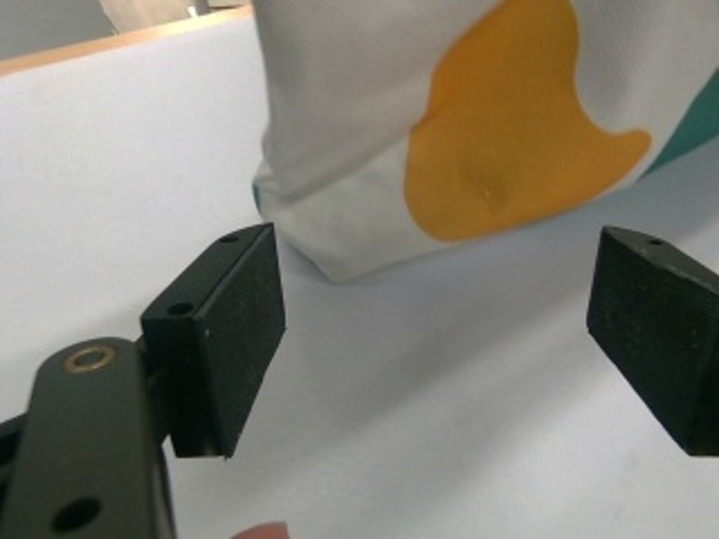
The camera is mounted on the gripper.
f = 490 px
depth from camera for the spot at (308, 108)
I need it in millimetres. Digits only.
169

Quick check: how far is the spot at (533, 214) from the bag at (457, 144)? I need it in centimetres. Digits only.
5

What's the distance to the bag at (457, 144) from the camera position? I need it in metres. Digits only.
0.19

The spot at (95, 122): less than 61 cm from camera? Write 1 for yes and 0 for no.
1

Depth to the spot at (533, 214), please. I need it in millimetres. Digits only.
215

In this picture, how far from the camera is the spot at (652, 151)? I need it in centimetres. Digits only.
22

